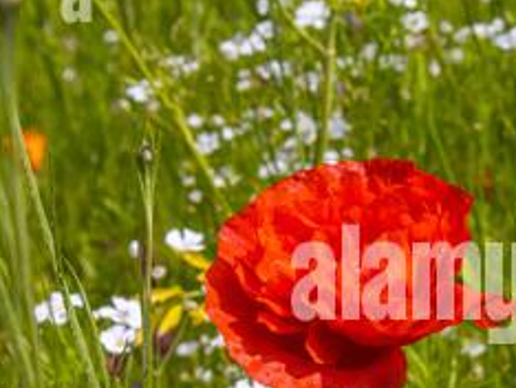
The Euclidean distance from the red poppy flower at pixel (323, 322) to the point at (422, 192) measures 3.3 centimetres.
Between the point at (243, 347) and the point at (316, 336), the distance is 1.5 centimetres.
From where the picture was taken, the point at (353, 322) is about 40.0 centimetres away.
